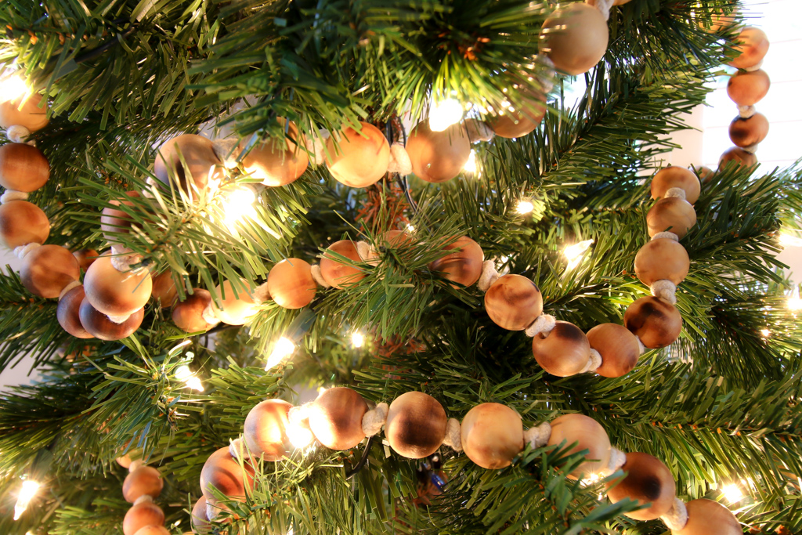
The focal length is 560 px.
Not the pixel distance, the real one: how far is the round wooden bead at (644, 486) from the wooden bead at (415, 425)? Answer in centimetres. It comes to 8.5 cm.
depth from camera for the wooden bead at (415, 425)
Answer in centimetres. Roughly 20.5 cm from the viewpoint.
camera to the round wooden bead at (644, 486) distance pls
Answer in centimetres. 20.2 cm.
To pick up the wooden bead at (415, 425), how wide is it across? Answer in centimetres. 2.4 cm or so.
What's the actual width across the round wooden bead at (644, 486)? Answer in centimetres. Somewhere near 2.6 cm.
